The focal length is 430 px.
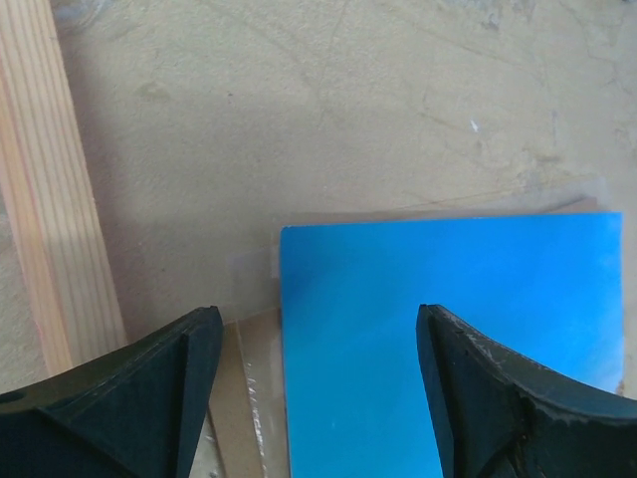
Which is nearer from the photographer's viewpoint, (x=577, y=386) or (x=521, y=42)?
(x=577, y=386)

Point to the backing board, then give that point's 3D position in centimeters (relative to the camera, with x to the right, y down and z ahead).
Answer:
[242, 398], at (-2.8, 6.0, 16.2)

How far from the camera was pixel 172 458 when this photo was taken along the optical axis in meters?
0.109

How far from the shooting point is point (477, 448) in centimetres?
9.3

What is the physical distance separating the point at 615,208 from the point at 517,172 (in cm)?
14.3

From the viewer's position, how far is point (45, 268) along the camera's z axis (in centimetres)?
12.6

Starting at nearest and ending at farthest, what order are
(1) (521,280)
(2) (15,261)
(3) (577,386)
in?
(3) (577,386) → (2) (15,261) → (1) (521,280)

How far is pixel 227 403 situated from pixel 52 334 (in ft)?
0.206

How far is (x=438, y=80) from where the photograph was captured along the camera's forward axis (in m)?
0.226

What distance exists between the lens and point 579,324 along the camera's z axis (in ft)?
0.958

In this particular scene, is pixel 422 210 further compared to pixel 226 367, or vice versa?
pixel 422 210

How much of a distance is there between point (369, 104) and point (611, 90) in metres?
0.263

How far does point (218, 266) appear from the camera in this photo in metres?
0.161

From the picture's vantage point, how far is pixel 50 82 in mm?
122

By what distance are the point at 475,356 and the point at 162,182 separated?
11.5 cm

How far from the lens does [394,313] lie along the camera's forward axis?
0.201 metres

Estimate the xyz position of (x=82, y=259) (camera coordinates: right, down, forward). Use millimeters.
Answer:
(-69, 6, 128)

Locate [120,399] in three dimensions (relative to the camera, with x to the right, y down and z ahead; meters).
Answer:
(-0.038, 0.031, 0.084)
